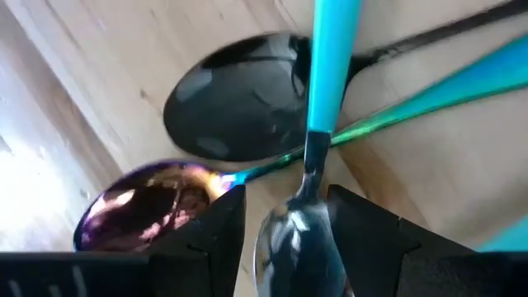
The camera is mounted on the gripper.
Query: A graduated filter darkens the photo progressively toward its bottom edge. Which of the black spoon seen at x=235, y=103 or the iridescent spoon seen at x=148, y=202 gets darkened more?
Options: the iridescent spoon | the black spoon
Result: the iridescent spoon
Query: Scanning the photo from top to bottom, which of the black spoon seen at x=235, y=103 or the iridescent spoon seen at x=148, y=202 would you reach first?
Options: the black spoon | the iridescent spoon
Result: the black spoon
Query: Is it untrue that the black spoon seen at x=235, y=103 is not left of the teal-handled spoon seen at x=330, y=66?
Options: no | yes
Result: yes
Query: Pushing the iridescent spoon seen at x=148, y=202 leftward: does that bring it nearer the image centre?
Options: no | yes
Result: no
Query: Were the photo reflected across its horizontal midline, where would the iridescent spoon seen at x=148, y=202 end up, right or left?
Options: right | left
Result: left
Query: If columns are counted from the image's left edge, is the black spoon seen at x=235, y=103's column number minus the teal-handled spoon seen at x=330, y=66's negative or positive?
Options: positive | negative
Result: negative
